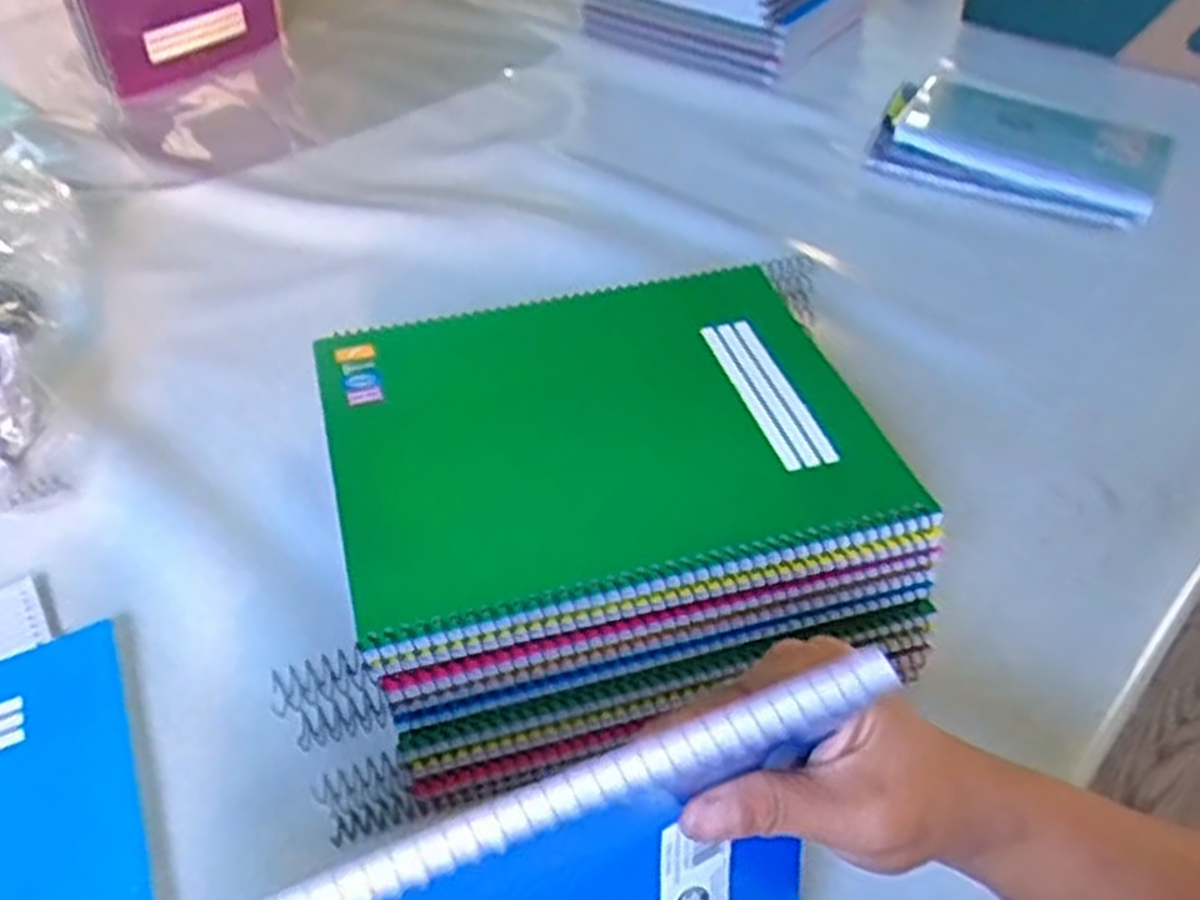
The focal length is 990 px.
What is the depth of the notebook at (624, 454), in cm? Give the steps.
Edges: (350, 596), (933, 501)
True size ≈ 28.3 cm
Size in the image = √((933 − 350)² + (596 − 501)²) = 591 px
Depth = focal length × true size ÷ size in the image = 990 × 28.3 ÷ 591 = 47.4 cm
